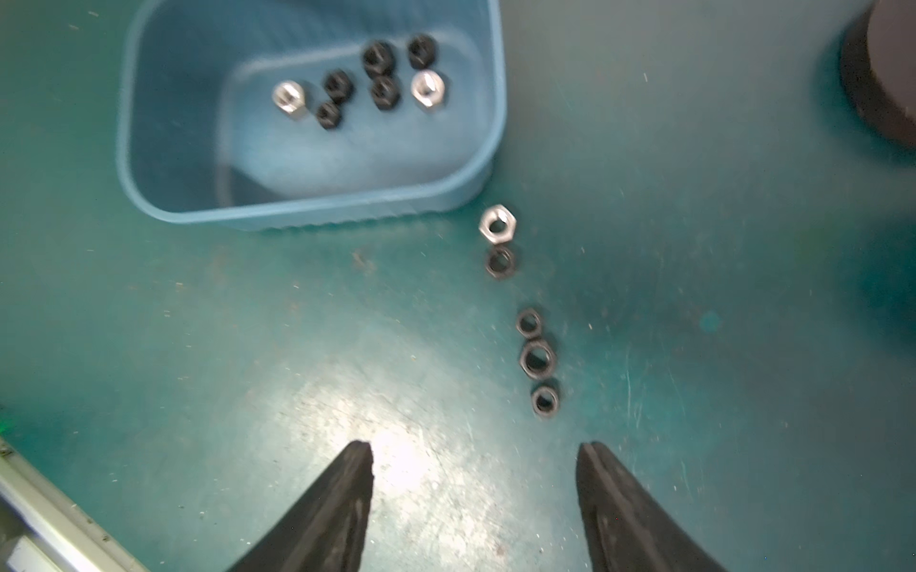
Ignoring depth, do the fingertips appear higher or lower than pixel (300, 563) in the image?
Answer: higher
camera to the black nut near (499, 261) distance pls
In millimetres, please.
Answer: 241 millimetres
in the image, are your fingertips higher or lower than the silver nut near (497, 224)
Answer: lower
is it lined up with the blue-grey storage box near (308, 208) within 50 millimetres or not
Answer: no
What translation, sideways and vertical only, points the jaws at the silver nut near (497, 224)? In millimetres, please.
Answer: right: 23 millimetres / up: 14 millimetres
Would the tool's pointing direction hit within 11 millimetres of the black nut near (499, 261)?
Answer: no
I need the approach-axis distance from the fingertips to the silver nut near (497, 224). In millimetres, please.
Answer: 174 millimetres
